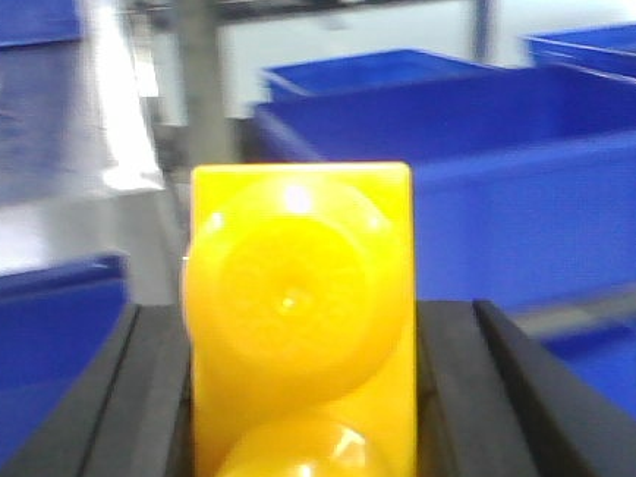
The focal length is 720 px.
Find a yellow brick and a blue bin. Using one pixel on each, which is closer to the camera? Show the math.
Yellow brick: at (299, 273), depth ≈ 8.5 cm
Blue bin: at (497, 201), depth ≈ 72.3 cm
Compare the depths: 8.5 < 72.3
Closer: yellow brick
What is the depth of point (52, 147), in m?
0.698
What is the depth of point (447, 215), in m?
0.708
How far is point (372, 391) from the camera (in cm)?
9.2
